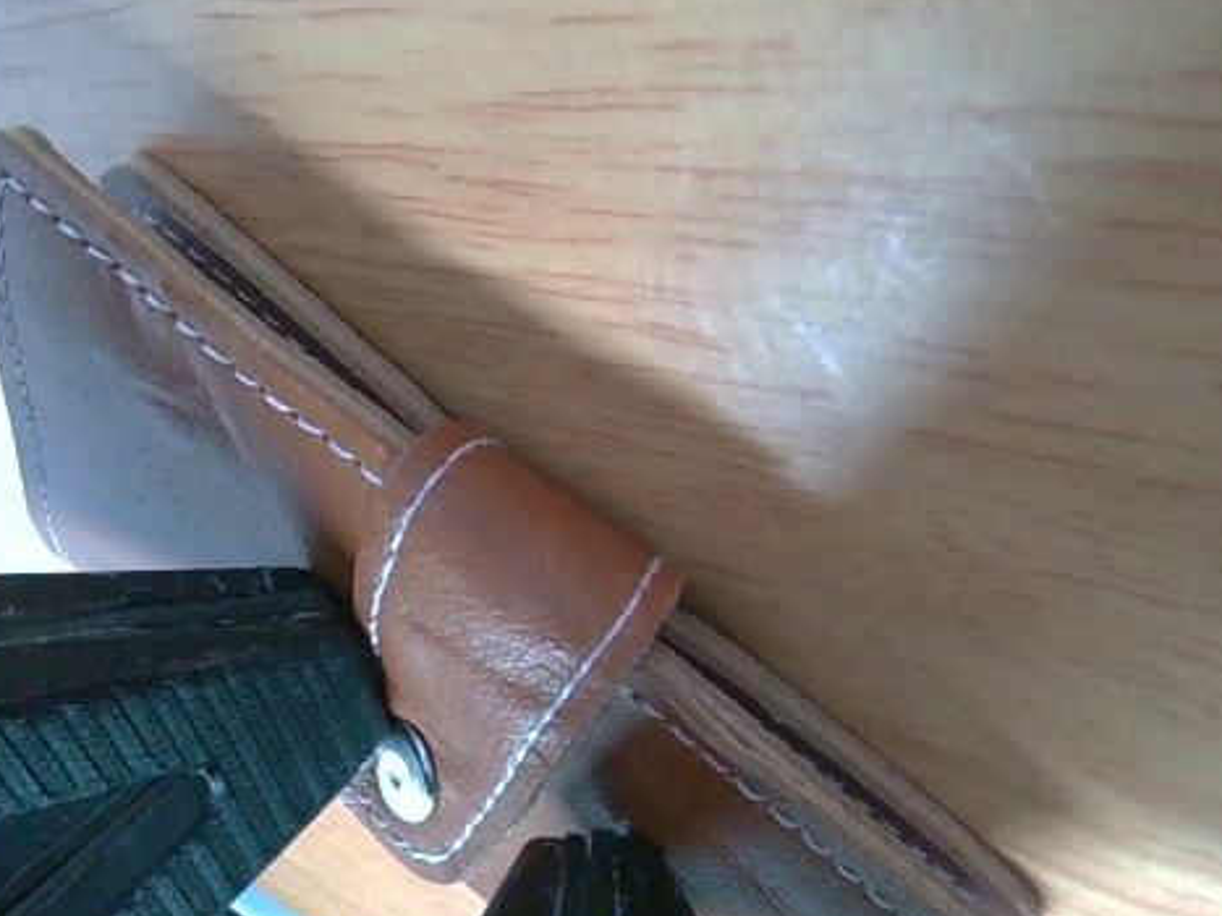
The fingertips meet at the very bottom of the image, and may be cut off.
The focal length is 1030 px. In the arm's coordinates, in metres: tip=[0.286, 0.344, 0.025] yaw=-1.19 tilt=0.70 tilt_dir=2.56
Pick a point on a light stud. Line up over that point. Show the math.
Light stud: at (404, 781)
Going straight down, the gripper lands at: (684, 758)
Offset right in the image ≈ -0.016 m
Offset up in the image ≈ 0.011 m, after correcting for the viewing angle (in raw pixels, the point is below the landing spot)
Image right, in the arm's axes = (cos(yaw), sin(yaw)) = (cos(-1.19), sin(-1.19)) = (0.372, -0.928)
Image up, in the arm's axes = (-sin(yaw), cos(yaw)) = (0.928, 0.372)
Move = offset right × image right + offset up × image up = -0.016 × (0.372, -0.928) + 0.011 × (0.928, 0.372) = (0.004, 0.019) m
Goal = tip + move = (0.286, 0.344) + (0.004, 0.019) = (0.290, 0.363) m
Distance to move = √(0.004² + 0.019²) = 0.019 m
Lined up already (within 0.02 m)? 0.019 < 0.02, so yes
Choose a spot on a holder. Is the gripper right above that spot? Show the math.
Holder: at (802, 796)
Going straight down, the gripper lands at: (684, 758)
Offset right in the image ≈ 0.014 m
Offset up in the image ≈ 0.025 m, after correcting for the viewing angle (in raw pixels, the point is below the landing spot)
Image right, in the arm's axes = (cos(yaw), sin(yaw)) = (cos(-1.19), sin(-1.19)) = (0.372, -0.928)
Image up, in the arm's axes = (-sin(yaw), cos(yaw)) = (0.928, 0.372)
Move = offset right × image right + offset up × image up = 0.014 × (0.372, -0.928) + 0.025 × (0.928, 0.372) = (0.028, -0.004) m
Goal = tip + move = (0.286, 0.344) + (0.028, -0.004) = (0.314, 0.340) m
Distance to move = √(0.028² + (-0.004)²) = 0.028 m
Lined up (within 0.02 m)? 0.028 ≥ 0.02, so no
